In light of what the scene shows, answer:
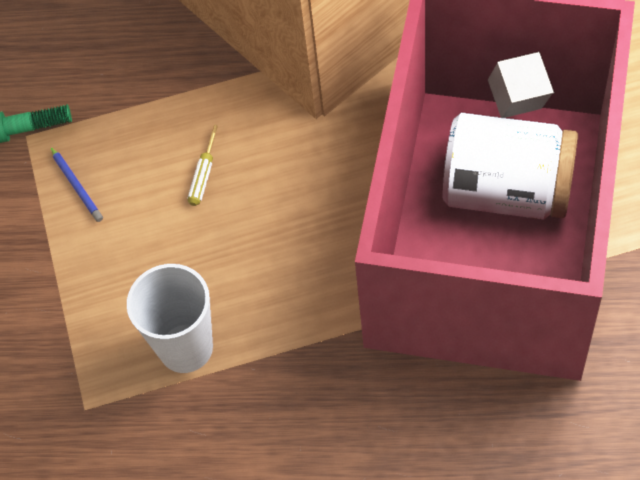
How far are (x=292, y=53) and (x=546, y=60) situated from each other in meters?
0.244

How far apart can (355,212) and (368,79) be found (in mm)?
158

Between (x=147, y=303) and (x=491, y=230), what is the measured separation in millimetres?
337

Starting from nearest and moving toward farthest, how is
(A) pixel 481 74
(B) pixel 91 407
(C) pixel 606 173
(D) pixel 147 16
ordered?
(C) pixel 606 173 < (B) pixel 91 407 < (A) pixel 481 74 < (D) pixel 147 16

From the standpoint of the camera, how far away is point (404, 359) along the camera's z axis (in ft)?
4.093

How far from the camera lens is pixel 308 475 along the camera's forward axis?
3.938 feet

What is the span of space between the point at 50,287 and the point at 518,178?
46.0cm

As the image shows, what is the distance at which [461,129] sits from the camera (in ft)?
4.116

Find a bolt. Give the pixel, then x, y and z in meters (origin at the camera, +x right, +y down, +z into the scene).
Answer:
[33,121], at (-0.292, -0.121, 1.379)

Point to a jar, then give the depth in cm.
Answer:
(509, 166), 123.9 cm

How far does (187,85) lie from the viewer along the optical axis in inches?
55.70

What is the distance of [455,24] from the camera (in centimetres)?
127.6

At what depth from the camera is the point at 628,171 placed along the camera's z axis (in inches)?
52.24

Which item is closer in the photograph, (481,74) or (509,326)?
(509,326)

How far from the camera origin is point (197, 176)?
1.344 meters

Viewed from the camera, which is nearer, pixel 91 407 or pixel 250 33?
pixel 91 407

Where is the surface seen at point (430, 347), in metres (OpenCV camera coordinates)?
(0.100, 0.097, 1.226)

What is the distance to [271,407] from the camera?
1.234 meters

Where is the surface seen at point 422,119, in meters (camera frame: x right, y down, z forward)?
(0.104, -0.122, 1.370)
